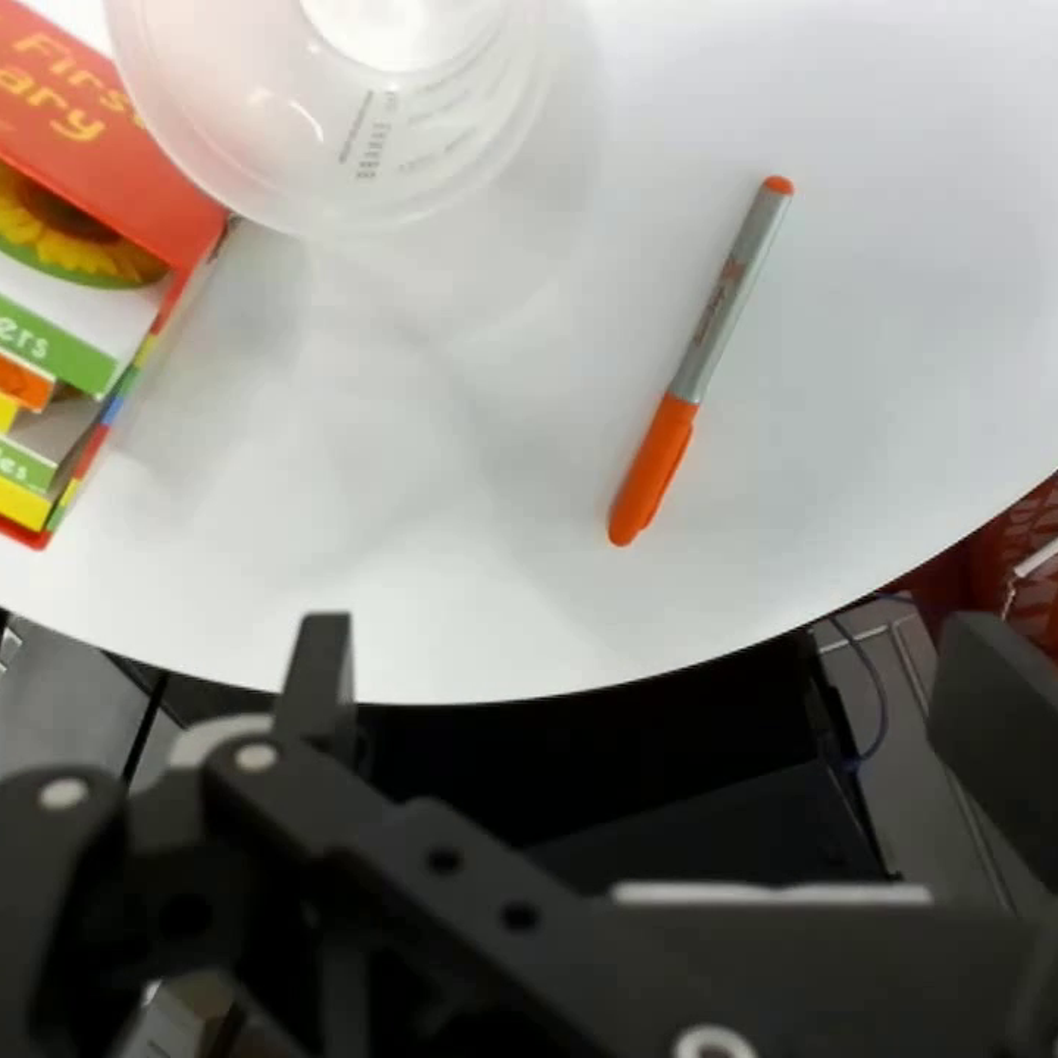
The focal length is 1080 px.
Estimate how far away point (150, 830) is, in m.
0.111
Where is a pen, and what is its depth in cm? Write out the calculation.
Pixel: (667, 438)
Edge pixels: (617, 544), (786, 180)
Size in the image = sqrt((786 - 617)**2 + (544 - 180)**2) = 401 px
True size ~ 13.7 cm
Depth = focal length * true size / size in the image = 1080 * 13.7 / 401 = 36.9 cm
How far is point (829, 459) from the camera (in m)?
0.383
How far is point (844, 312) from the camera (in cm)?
35.4
